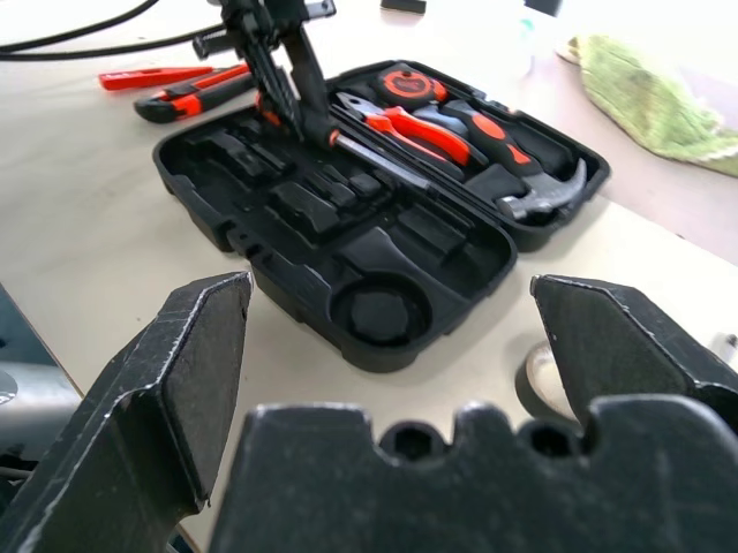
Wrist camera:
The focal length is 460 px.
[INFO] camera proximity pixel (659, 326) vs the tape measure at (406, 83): pixel (659, 326)
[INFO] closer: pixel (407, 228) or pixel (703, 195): pixel (407, 228)
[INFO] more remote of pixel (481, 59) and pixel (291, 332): pixel (481, 59)
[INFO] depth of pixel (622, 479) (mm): 45
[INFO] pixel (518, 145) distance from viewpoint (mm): 378
